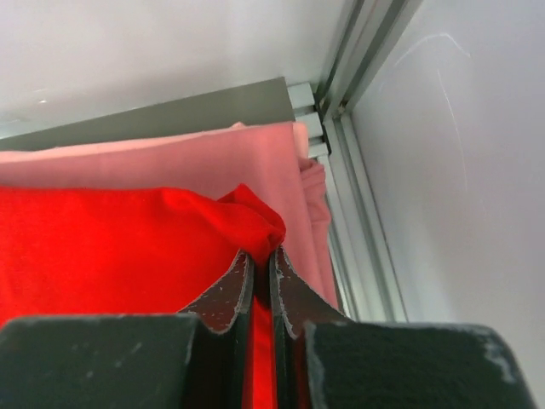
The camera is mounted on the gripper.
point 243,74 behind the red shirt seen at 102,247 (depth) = 69 mm
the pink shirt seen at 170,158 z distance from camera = 220 mm
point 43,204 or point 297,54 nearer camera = point 43,204
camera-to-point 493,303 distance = 169 mm
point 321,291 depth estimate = 200 mm
